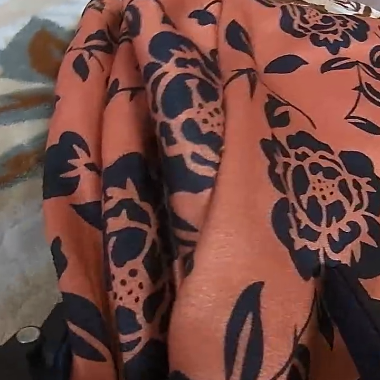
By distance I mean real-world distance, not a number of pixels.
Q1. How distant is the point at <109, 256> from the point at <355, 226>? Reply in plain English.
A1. The distance is about 93 millimetres.

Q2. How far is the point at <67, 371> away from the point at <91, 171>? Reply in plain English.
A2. About 68 millimetres apart.

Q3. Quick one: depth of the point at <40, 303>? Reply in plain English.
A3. 112 millimetres from the camera.

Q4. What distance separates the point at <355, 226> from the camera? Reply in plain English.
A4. 116 millimetres.

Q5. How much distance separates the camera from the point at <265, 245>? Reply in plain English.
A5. It's roughly 92 millimetres from the lens.

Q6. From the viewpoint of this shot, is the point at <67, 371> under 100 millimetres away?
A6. yep

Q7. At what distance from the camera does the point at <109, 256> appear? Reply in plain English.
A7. I'd say 100 millimetres.

